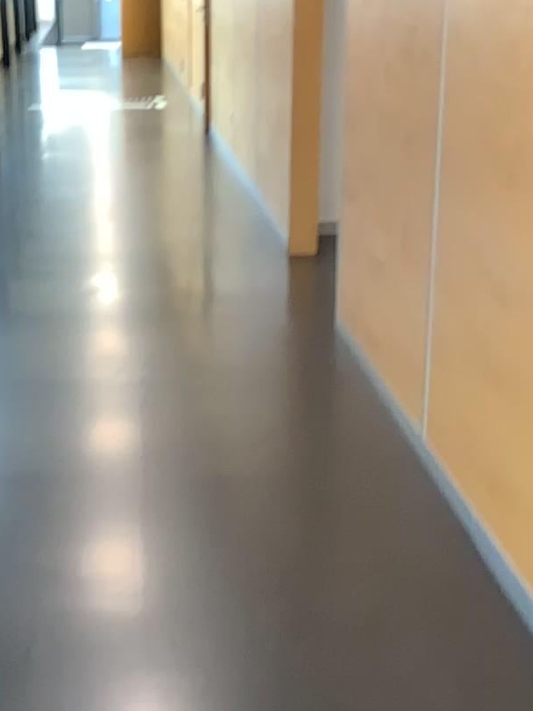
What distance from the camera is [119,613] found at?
3.44 m

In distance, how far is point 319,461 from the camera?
4535 mm

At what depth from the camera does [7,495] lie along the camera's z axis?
4189 mm

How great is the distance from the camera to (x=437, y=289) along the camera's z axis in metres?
4.17

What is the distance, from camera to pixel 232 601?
3.53 metres

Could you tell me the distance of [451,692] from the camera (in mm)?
3089

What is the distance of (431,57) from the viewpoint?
13.8 feet

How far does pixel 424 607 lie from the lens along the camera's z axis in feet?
11.5

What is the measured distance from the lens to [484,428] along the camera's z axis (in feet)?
12.2
